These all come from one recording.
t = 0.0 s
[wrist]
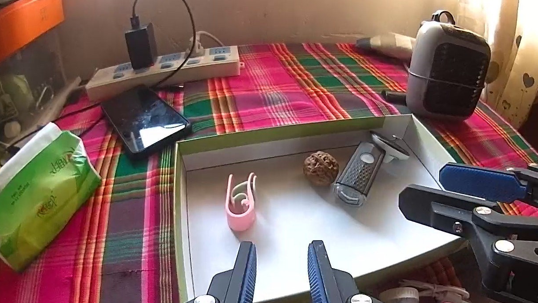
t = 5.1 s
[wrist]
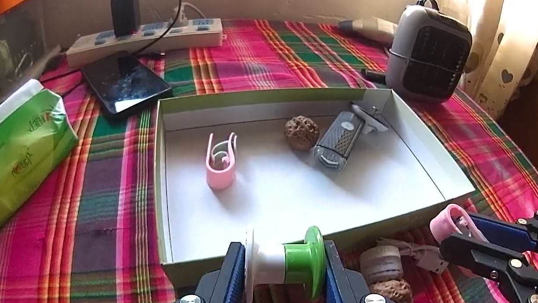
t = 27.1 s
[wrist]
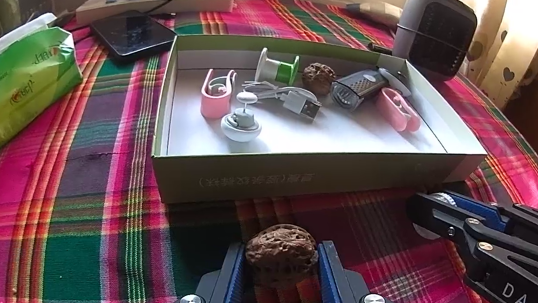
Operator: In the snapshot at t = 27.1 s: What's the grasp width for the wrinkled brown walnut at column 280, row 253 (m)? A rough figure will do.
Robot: 0.03 metres.
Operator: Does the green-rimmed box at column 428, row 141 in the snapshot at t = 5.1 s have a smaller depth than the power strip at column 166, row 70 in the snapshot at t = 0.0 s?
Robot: Yes.
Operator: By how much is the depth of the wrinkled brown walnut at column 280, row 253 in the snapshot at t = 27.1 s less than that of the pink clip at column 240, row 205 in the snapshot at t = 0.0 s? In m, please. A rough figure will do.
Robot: 0.10 metres.
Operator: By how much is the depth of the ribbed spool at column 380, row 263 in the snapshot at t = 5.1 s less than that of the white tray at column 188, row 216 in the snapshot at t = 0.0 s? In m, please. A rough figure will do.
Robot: 0.06 metres.
